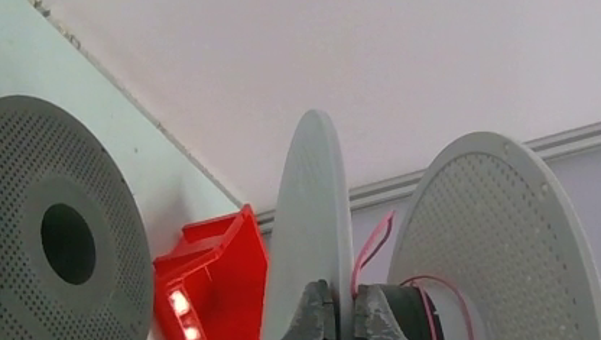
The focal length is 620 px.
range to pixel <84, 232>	0.44 m.
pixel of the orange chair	No orange chair in view.
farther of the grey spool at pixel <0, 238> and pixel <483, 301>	The grey spool at pixel <0, 238>.
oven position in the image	Not in this picture.
